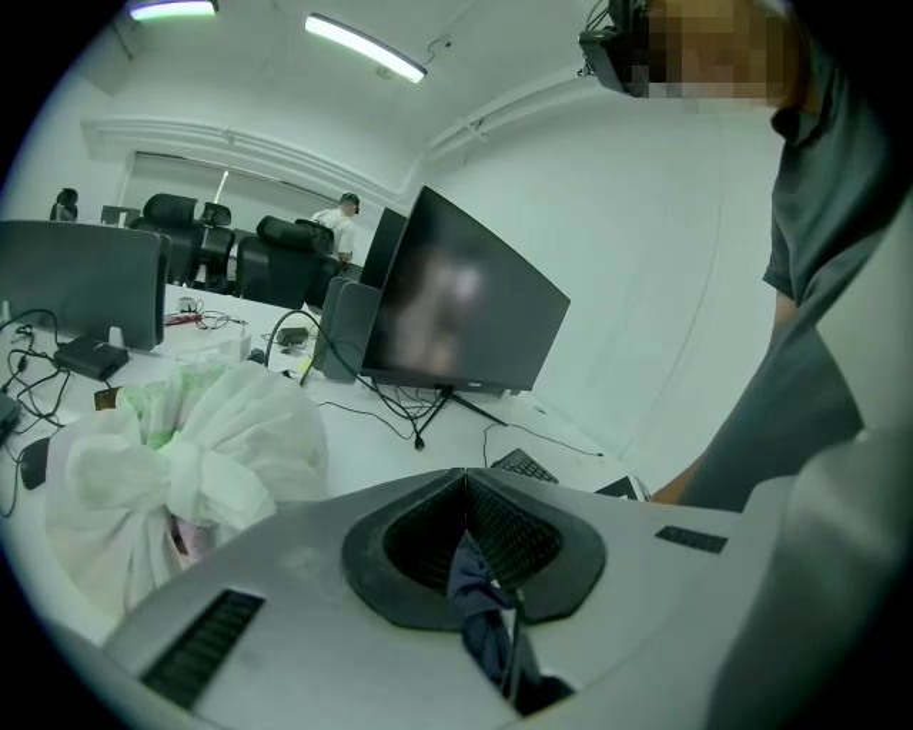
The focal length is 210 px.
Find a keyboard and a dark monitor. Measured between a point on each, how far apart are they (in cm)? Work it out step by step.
Keyboard: at (518, 462), depth ≈ 48.3 cm
Dark monitor: at (467, 318), depth ≈ 48.5 cm
Difference across the image ≈ 36.4 cm
Depth difference = 48.5 - 48.3 = 0.2 cm
Distance = √(difference across the image² + depth difference²) = √(36.4² + 0.2²) = 36.4 cm
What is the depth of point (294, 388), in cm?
22.8
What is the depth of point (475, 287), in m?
0.46
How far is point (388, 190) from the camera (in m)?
2.27
